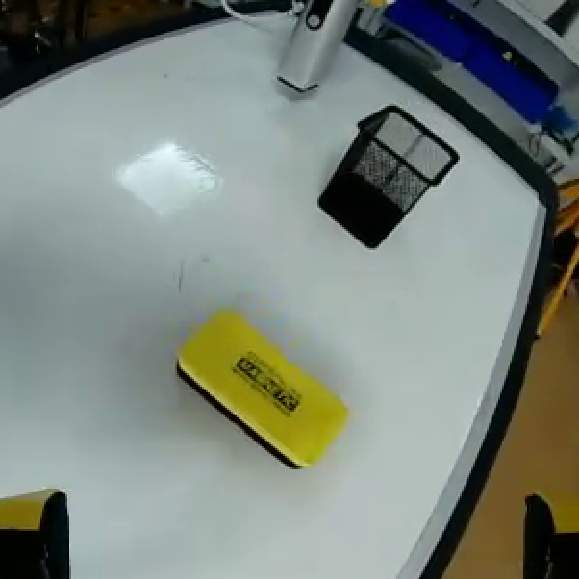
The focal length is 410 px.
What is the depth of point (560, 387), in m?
1.523
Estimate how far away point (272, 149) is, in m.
0.385
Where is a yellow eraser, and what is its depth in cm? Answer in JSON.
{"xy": [293, 416], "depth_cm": 24.3}
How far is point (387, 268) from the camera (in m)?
0.362
